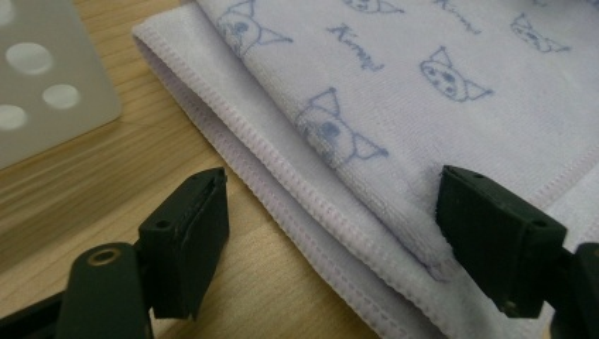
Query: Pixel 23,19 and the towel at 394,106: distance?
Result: about 98 mm
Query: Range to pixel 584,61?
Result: about 134 mm
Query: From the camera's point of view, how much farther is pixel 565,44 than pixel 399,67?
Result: about 40 mm
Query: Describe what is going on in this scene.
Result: A pale lavender towel printed with blue cartoon faces lies folded on a light wooden surface. Two black gripper fingers reach in from the bottom corners, with the right one against the cloth. Part of a pale grey object with round holes or dimples shows at the upper left.
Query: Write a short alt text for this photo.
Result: Black gripper fingers at a pale cartoon-print towel
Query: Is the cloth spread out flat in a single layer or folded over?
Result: The cloth is folded over, with layered edges showing.
